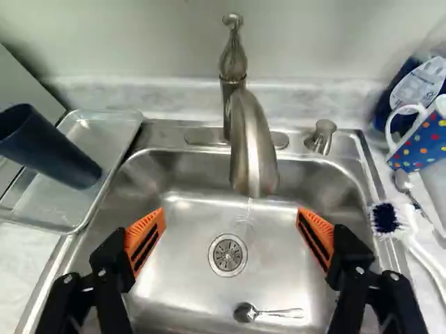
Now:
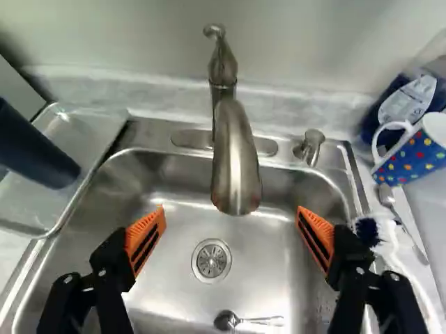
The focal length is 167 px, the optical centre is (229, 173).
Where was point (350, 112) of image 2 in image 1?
[362, 100]
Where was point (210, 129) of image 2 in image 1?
[221, 126]
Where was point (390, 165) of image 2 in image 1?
[405, 151]
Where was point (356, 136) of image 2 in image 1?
[368, 123]
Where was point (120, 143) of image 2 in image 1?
[136, 145]
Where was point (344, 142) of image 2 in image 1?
[357, 131]
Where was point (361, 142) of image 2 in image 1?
[374, 129]
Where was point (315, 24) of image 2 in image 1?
[320, 15]
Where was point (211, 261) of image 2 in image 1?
[227, 255]
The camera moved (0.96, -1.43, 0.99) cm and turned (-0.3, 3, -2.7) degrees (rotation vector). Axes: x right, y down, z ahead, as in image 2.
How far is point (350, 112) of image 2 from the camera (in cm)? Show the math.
In image 1: (362, 100)
Lens distortion: small
Without the rotation = (362, 100) rotated by (0.3, -3, 2.7) degrees = (352, 108)
Shift in y = 108 - 112 = -4 px, too small to triangulate
Estimated depth ≈ 37.9 cm
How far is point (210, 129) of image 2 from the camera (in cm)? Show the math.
In image 1: (221, 126)
Lens distortion: small
Without the rotation = (221, 126) rotated by (0.3, -3, 2.7) degrees = (214, 124)
Shift in y = 124 - 129 = -5 px, too small to triangulate
Estimated depth ≈ 42.9 cm
